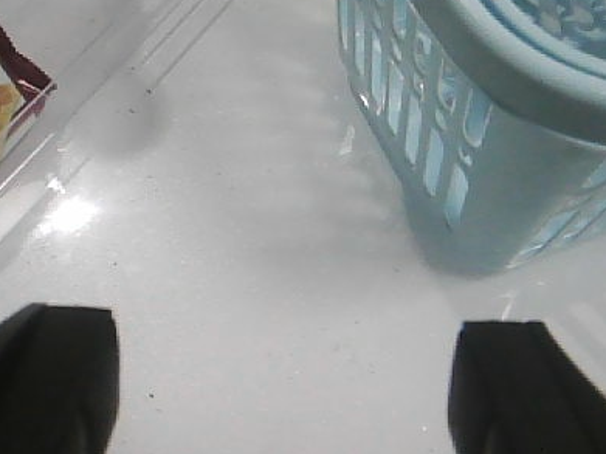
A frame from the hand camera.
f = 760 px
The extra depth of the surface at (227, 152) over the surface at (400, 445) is 0.07 m.
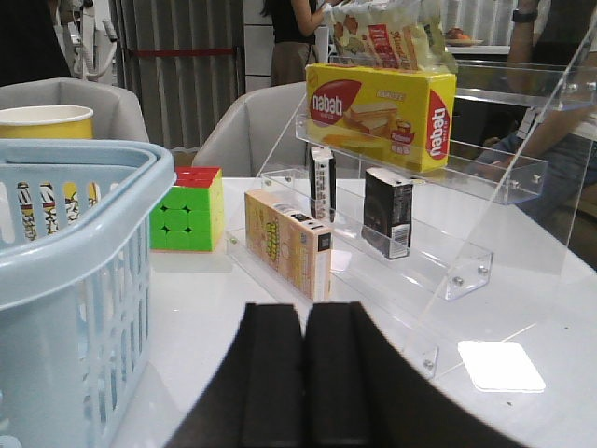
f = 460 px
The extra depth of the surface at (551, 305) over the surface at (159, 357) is 0.09 m.
